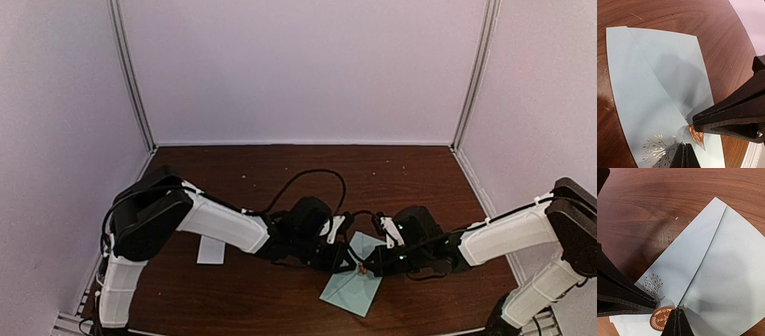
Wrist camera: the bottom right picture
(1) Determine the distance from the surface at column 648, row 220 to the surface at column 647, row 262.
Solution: Roughly 5.1 cm.
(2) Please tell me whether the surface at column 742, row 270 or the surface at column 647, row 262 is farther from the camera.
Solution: The surface at column 647, row 262.
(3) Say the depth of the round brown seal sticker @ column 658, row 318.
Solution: Roughly 9.5 cm.
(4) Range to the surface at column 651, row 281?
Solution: Roughly 12.0 cm.
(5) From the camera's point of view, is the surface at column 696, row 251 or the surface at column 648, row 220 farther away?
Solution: The surface at column 648, row 220.
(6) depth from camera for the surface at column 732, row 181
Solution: Roughly 10.2 cm.
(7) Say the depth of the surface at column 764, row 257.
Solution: Roughly 8.2 cm.
